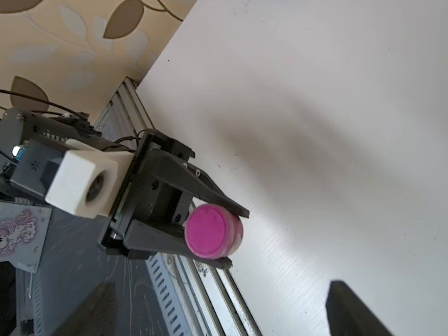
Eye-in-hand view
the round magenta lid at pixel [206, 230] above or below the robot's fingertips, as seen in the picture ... Above.
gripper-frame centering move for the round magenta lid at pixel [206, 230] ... 8 mm left and 46 mm down.
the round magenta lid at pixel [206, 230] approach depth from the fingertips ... 80 mm.
